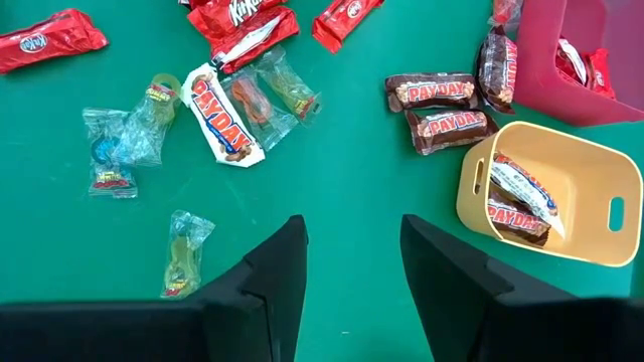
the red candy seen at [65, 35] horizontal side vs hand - left
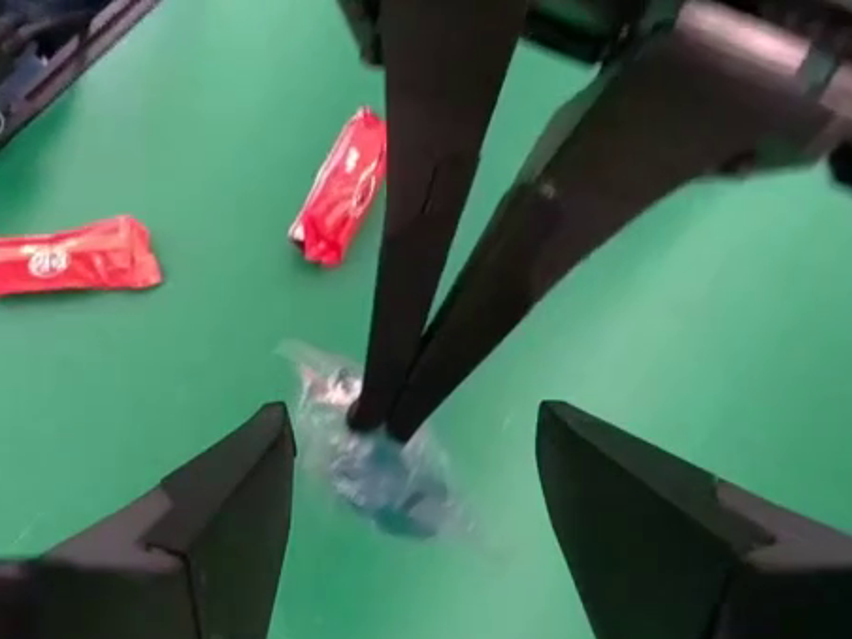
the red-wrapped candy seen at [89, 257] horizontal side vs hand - left
